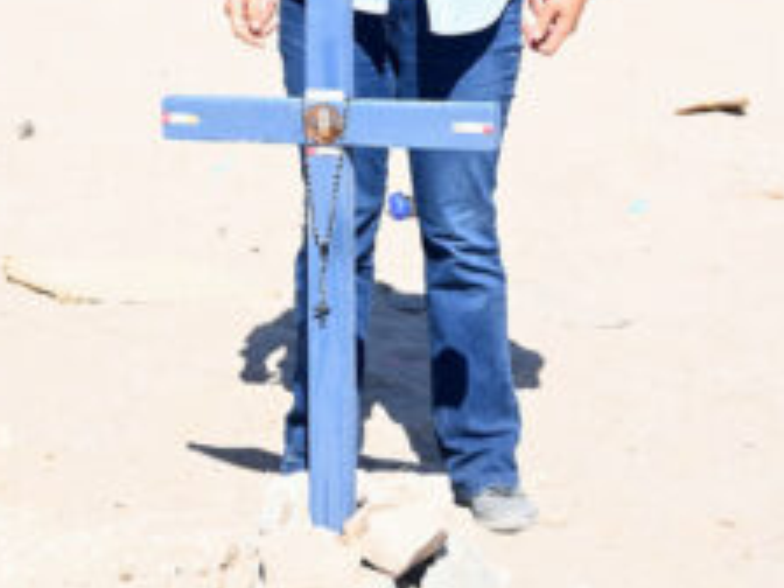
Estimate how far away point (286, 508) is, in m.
2.94
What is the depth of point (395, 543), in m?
2.78
